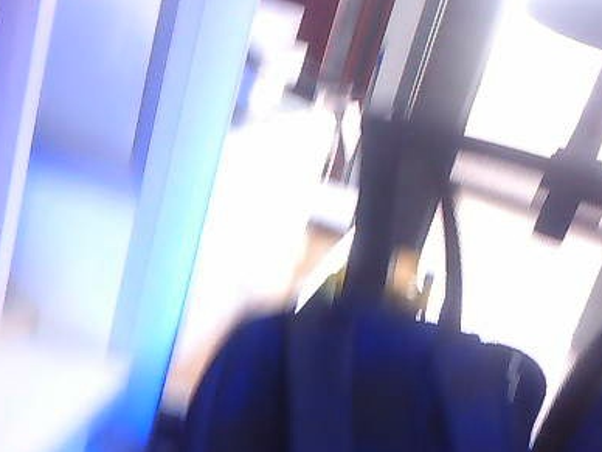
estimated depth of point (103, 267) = 0.593m.
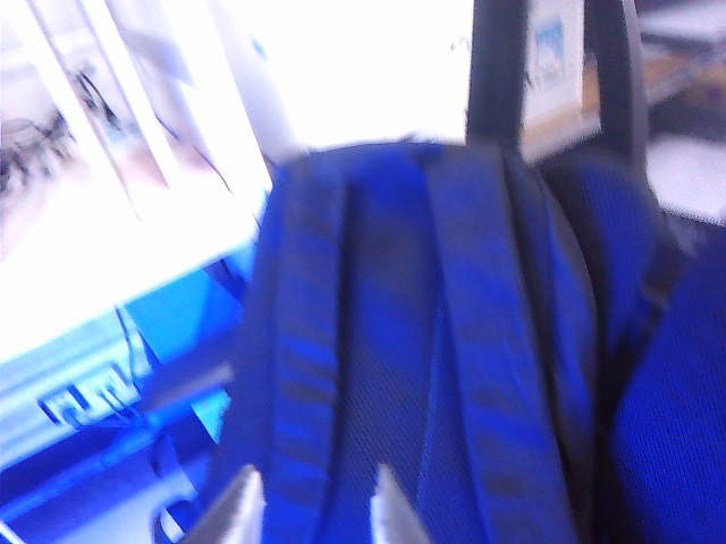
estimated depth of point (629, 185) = 0.337m.
